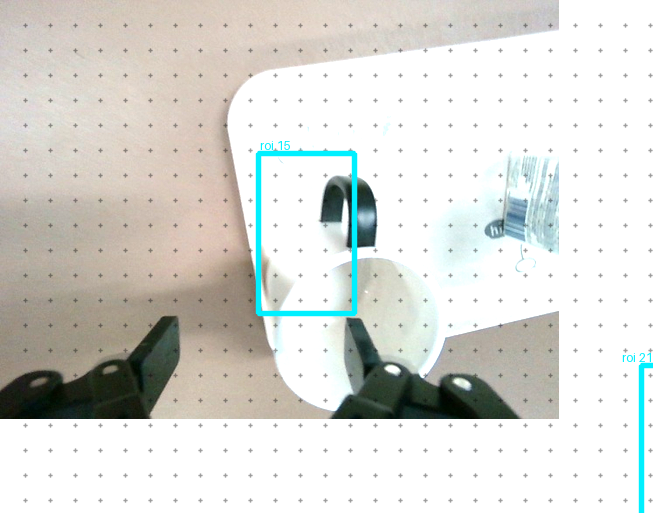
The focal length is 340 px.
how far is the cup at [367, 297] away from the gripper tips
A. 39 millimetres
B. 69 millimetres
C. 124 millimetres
C
